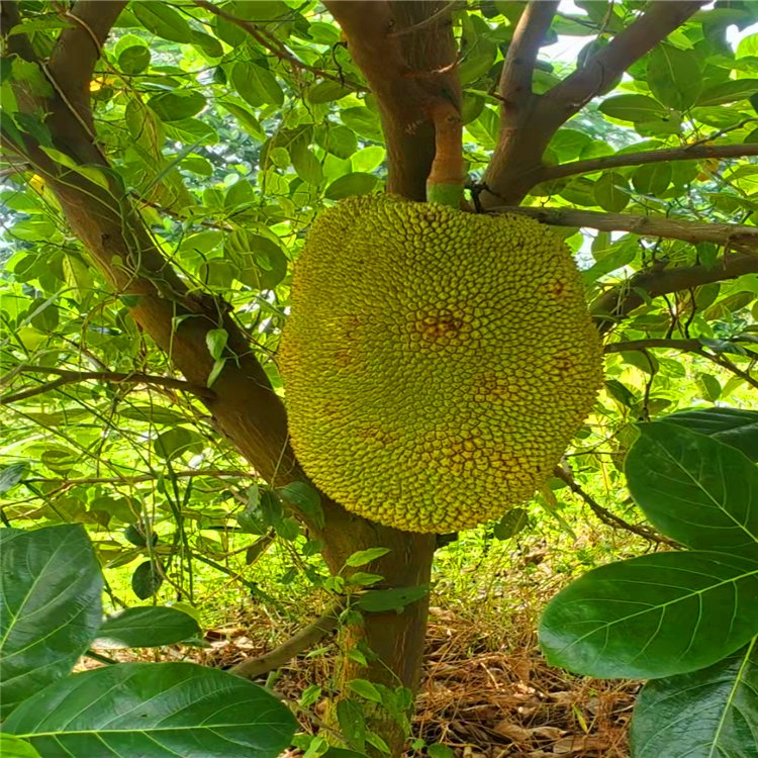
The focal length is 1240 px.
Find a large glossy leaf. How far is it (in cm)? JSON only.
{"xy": [146, 628], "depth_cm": 115.7}
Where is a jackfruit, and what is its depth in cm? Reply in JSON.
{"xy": [435, 362], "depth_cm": 143.9}
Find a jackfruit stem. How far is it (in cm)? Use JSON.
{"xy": [447, 157], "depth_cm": 145.5}
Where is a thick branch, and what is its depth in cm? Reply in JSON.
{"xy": [290, 646], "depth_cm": 154.4}
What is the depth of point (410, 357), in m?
1.450
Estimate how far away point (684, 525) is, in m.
1.138
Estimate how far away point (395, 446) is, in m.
1.425
